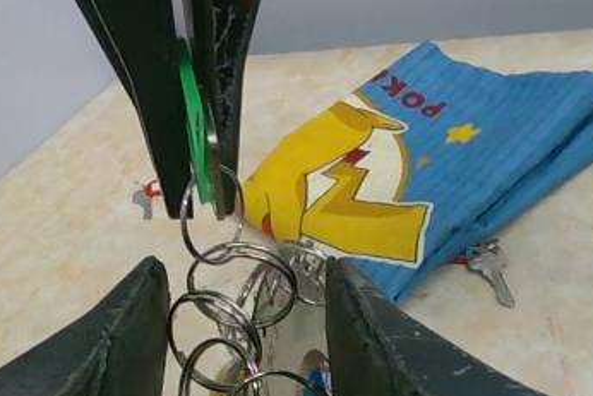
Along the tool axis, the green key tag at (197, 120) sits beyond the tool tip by 1.6 cm.
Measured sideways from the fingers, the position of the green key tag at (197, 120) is 1.0 cm left.
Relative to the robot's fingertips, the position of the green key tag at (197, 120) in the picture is higher.
